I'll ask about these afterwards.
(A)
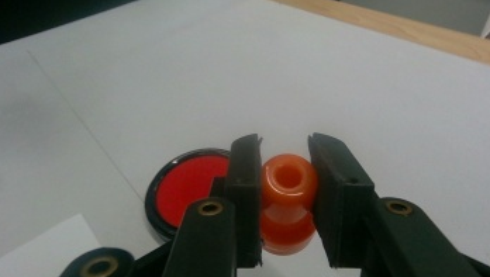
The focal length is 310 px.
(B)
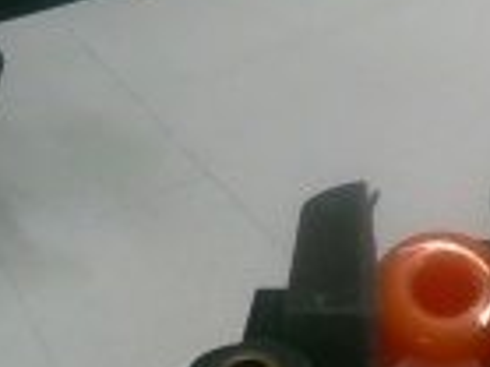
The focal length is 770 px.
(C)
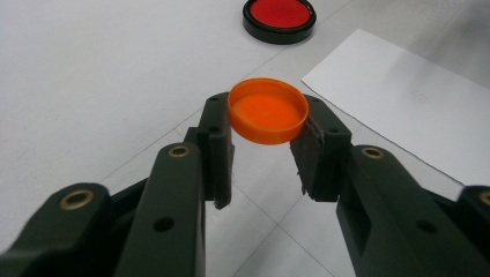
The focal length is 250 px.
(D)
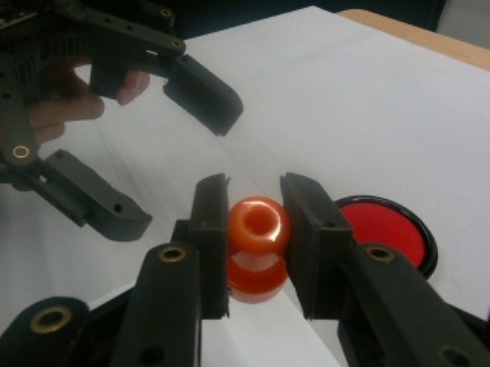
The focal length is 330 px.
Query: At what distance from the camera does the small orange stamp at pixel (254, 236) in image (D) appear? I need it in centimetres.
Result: 8.5 cm
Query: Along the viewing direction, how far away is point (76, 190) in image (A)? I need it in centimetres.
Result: 21.0 cm
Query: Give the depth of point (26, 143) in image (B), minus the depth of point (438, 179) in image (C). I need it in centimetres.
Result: 23.7 cm
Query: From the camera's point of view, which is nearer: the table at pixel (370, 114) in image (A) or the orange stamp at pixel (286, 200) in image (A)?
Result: The orange stamp
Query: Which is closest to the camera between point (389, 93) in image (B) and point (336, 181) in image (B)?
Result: Point (336, 181) in image (B)
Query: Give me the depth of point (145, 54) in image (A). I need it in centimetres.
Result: 35.0 cm
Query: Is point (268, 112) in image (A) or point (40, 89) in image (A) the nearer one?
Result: Point (268, 112) in image (A)
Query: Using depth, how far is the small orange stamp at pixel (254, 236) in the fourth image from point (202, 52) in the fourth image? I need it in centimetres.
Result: 39.6 cm
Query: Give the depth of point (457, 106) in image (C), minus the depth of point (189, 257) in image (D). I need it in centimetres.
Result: 12.4 cm
